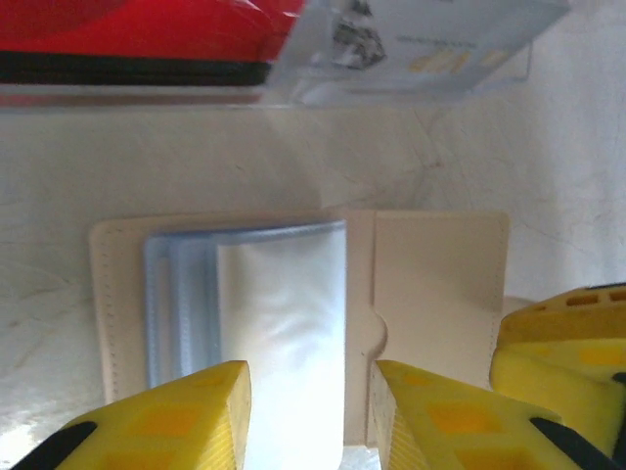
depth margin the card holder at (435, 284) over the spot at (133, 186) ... 53 mm
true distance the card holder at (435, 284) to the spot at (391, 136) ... 67 mm
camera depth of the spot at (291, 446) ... 137 mm
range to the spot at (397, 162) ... 168 mm
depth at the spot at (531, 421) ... 62 mm
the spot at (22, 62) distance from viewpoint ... 87 mm
